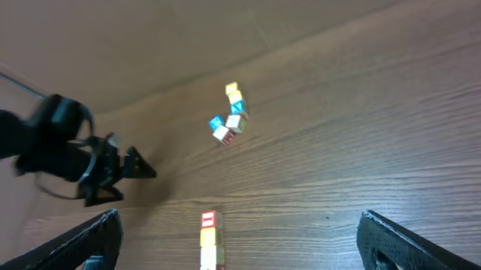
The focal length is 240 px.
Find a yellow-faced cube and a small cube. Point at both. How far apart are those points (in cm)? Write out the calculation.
Yellow-faced cube: pixel (211, 233), depth ≈ 43.7 cm
Small cube: pixel (236, 122), depth ≈ 53.6 cm
Offset in the image plane ≈ 20.9 cm
Depth offset = 53.6 - 43.7 = 9.9 cm
Distance = sqrt(offset in the image plane^2 + depth offset^2) = sqrt(20.9^2 + 9.9^2) = 23.1 cm
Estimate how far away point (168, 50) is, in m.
0.66
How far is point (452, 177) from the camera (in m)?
0.34
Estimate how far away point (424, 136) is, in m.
0.38
